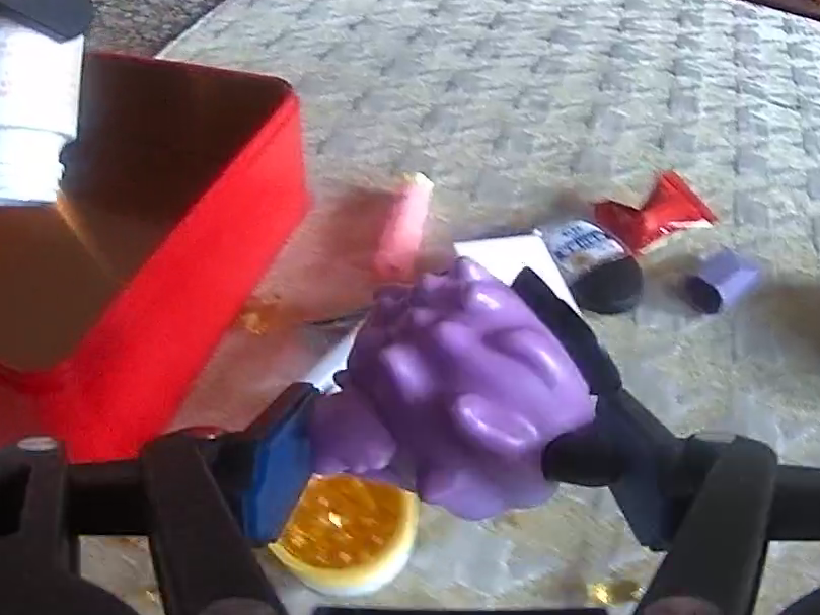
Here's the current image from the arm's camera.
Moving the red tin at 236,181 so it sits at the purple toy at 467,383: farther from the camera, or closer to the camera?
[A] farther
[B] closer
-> B
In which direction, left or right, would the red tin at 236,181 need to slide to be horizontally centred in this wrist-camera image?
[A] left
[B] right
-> B
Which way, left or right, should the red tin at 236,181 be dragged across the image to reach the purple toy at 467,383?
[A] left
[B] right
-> B
